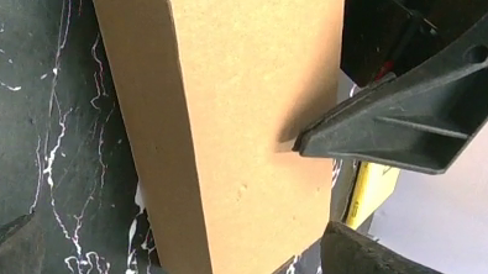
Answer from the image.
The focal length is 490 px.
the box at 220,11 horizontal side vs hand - Right
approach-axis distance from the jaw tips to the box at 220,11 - 7.0 centimeters
